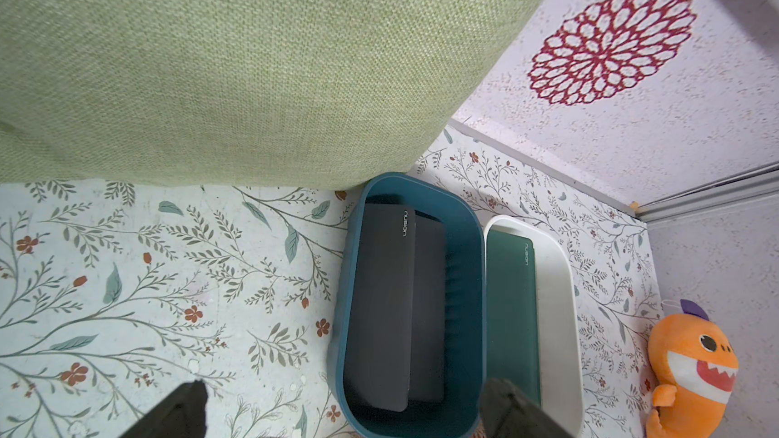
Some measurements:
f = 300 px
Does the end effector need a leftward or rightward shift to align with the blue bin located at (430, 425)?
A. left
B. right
B.
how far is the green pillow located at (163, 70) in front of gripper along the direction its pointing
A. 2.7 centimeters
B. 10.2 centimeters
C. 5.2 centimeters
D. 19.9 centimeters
B.
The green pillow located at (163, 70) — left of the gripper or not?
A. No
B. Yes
B.
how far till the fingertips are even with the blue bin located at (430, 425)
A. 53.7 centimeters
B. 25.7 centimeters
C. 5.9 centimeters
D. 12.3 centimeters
D.
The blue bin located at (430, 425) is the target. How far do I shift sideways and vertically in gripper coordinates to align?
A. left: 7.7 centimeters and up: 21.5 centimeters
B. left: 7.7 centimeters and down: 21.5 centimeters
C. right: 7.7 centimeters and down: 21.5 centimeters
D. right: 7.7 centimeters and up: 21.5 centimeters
C.
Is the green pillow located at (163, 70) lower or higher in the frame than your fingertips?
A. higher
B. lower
A.
